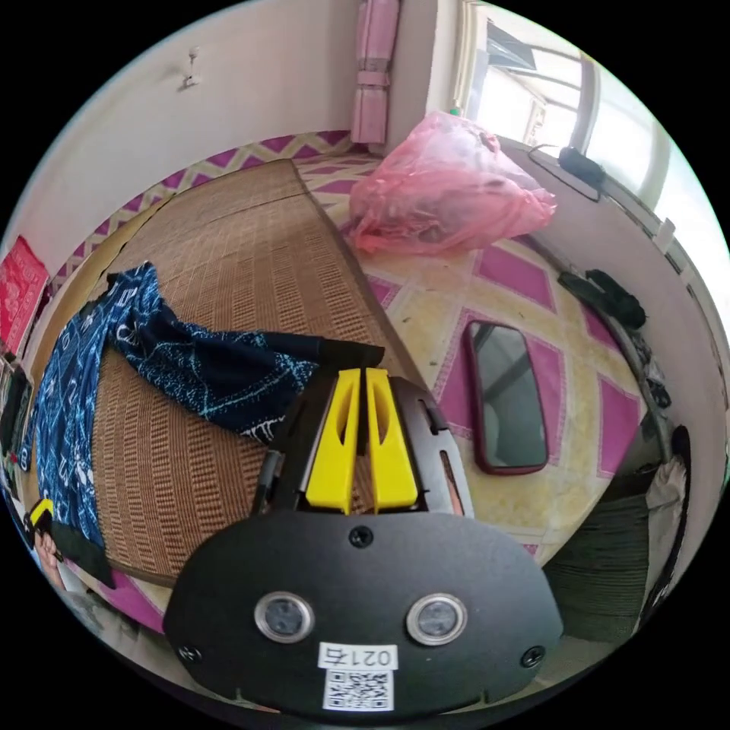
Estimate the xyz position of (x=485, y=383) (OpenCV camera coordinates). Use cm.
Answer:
(16.3, 1.6, 26.6)

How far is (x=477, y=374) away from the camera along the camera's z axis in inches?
10.69

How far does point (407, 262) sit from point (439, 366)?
0.24 metres

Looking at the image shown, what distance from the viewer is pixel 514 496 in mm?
199

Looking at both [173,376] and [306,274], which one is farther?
[306,274]

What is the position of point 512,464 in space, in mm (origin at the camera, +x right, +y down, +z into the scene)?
(181, 114, 213)

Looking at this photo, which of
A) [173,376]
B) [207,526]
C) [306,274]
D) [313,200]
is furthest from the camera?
[313,200]

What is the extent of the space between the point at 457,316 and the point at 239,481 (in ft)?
1.28

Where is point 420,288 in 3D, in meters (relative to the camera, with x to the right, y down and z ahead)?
(0.097, -0.150, 0.361)

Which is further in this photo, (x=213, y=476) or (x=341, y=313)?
(x=341, y=313)

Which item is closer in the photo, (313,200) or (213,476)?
(213,476)

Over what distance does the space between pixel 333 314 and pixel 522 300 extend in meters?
0.40

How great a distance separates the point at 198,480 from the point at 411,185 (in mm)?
557

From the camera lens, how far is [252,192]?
0.64 meters

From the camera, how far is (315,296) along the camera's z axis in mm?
319

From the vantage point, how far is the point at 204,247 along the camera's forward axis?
416 mm

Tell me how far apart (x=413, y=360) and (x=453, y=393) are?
70mm

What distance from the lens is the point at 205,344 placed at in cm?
24.3

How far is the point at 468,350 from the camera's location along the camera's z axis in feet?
0.96

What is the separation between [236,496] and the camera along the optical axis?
0.18 meters

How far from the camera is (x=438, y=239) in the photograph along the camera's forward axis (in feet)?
1.16

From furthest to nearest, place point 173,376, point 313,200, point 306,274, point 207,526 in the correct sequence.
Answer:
point 313,200 → point 306,274 → point 173,376 → point 207,526

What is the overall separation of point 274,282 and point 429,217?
12.04 inches
